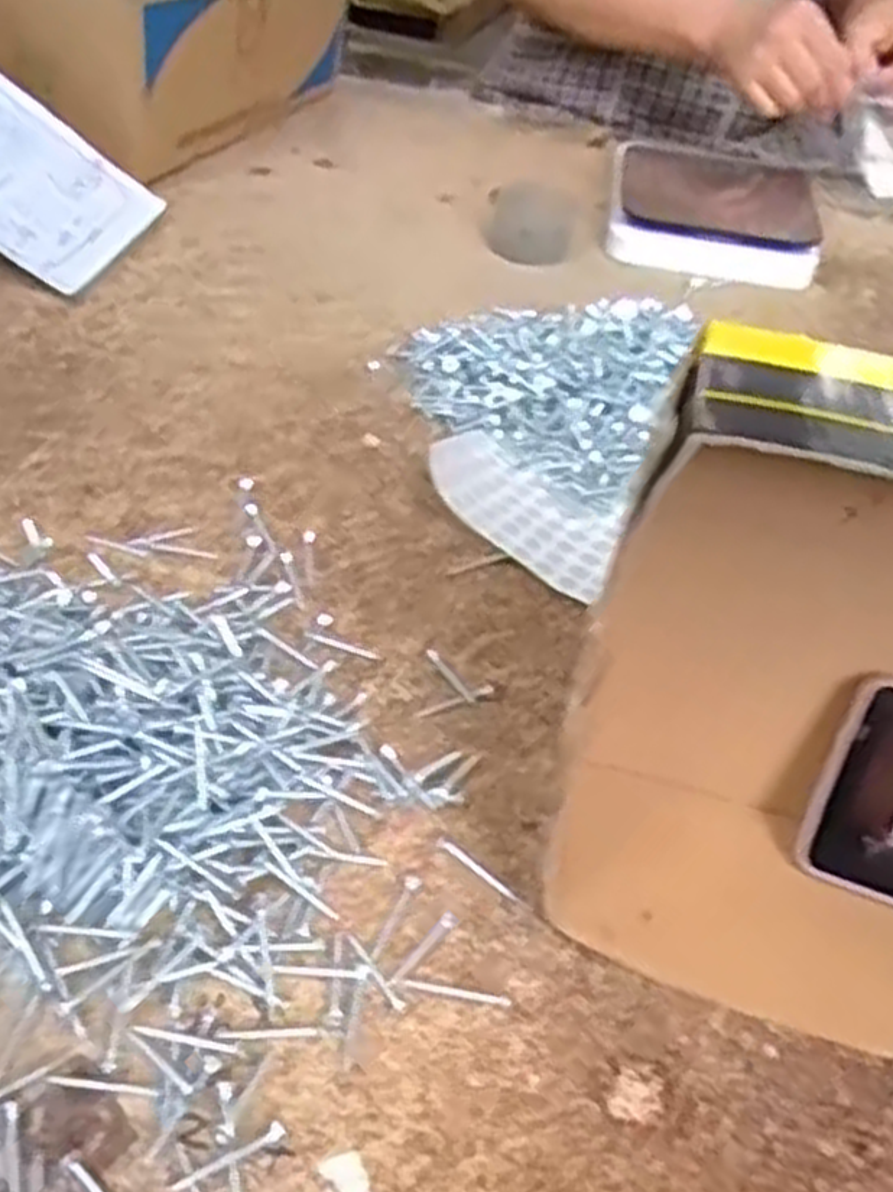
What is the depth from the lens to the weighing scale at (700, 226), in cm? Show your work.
Edge pixels: (610, 200), (822, 236)
Physical size parallel to the image plane ≈ 16.4 cm
Apparent size = √((822 - 610)² + (236 - 200)²) = 215 px
Focal length ≈ 1130 px
Depth = focal length × physical size / apparent size = 1130 × 16.4 / 215 = 86.2 cm
